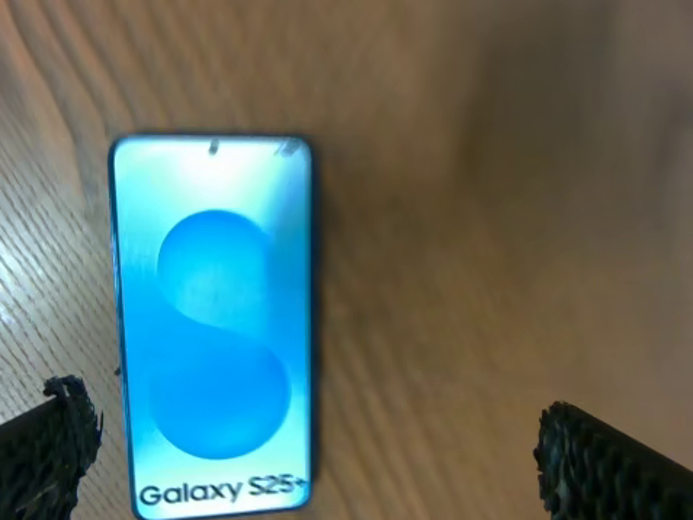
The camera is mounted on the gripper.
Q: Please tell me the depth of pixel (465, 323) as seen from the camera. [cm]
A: 21.7 cm.
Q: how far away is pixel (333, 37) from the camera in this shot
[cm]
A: 18.2 cm.
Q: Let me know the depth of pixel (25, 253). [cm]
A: 16.7 cm.
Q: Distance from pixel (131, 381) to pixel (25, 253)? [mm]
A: 62 mm.
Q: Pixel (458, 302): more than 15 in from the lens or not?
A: No.
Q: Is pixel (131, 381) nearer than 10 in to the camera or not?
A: Yes.
